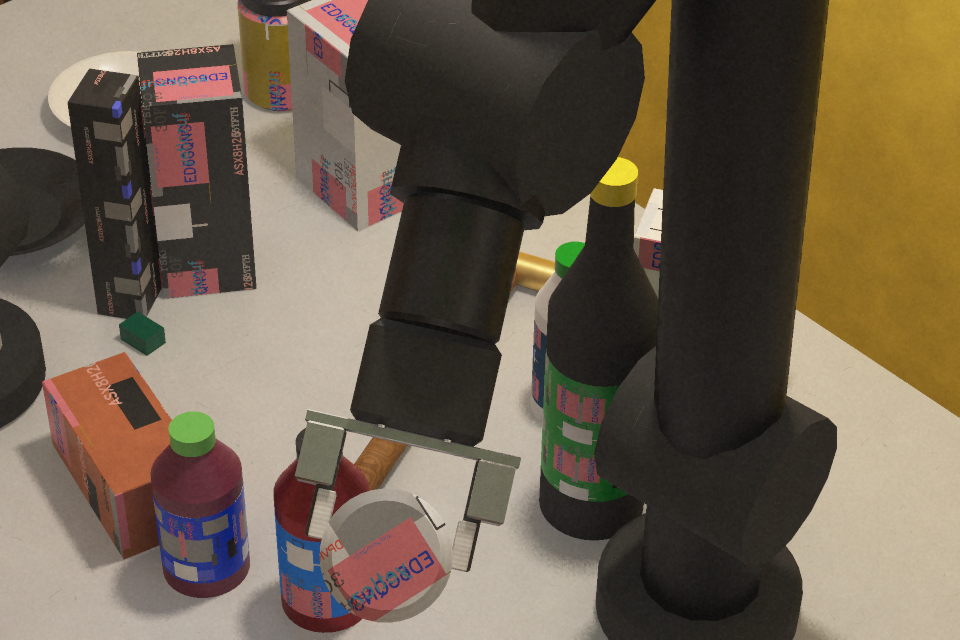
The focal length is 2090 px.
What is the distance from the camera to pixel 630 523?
1453 mm

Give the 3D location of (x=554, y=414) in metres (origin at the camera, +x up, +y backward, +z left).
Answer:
(-0.065, -1.429, -0.051)

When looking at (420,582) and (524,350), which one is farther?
(524,350)

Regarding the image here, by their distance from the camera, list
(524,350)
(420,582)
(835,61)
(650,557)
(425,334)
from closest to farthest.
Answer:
(420,582)
(425,334)
(650,557)
(524,350)
(835,61)

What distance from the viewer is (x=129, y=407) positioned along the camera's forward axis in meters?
1.490

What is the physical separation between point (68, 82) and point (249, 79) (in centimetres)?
16.5

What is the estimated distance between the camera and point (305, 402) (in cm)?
159.1

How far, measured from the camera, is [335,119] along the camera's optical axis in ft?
5.567

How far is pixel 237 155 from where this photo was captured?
159.9cm

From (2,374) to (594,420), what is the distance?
0.460 m

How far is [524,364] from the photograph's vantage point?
1.627 metres

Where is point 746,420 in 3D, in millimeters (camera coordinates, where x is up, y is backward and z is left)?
(-61, -1264, -161)

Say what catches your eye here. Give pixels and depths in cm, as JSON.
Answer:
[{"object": "box", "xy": [116, 192], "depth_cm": 157.4}, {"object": "bottle", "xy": [593, 361], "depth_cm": 137.5}]

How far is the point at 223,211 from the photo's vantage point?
1.632m

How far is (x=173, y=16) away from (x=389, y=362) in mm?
1016

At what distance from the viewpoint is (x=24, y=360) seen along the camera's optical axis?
1571 mm

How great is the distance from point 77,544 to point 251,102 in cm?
54.5
